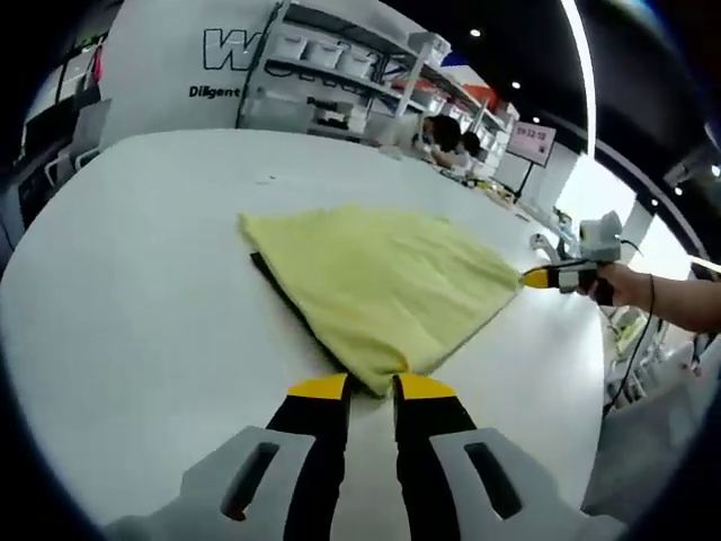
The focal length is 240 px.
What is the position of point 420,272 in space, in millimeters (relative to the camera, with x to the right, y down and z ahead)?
(56, 2, 243)

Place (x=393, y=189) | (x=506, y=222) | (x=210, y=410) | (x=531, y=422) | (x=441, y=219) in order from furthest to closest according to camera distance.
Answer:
1. (x=506, y=222)
2. (x=393, y=189)
3. (x=441, y=219)
4. (x=531, y=422)
5. (x=210, y=410)

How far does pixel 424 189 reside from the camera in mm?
628

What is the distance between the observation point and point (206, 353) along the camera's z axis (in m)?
0.113

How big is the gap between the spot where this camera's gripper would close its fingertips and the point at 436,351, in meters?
0.065

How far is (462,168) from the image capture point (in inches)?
42.90

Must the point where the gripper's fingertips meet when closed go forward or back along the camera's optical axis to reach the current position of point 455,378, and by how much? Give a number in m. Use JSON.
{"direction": "forward", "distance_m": 0.034}

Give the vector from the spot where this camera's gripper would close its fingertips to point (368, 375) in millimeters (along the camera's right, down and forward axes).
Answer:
(4, 10, 4)

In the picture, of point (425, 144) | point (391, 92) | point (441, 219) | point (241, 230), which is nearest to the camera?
point (241, 230)

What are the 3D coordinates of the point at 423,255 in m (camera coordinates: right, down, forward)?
(0.066, -0.017, 0.275)

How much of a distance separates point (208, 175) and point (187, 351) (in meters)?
0.313

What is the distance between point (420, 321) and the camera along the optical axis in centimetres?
18.2

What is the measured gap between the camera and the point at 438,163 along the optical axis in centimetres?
158.9

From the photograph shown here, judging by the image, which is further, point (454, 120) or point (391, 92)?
point (391, 92)

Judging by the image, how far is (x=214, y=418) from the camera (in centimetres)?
8.6

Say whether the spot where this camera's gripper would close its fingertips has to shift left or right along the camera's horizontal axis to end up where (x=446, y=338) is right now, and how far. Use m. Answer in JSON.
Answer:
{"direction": "right", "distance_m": 0.066}

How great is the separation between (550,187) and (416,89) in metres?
3.561

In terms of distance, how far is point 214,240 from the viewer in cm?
19.2

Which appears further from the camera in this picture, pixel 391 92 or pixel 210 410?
pixel 391 92

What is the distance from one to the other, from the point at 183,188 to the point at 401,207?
364mm

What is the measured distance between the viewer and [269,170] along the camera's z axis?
0.381m

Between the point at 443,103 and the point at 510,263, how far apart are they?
3.042m

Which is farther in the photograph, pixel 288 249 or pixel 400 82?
pixel 400 82

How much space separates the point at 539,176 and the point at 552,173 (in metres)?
0.399

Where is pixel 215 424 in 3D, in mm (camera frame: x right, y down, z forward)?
(-76, 78, 84)

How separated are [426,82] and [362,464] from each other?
12.707 feet

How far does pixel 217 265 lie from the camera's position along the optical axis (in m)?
0.170
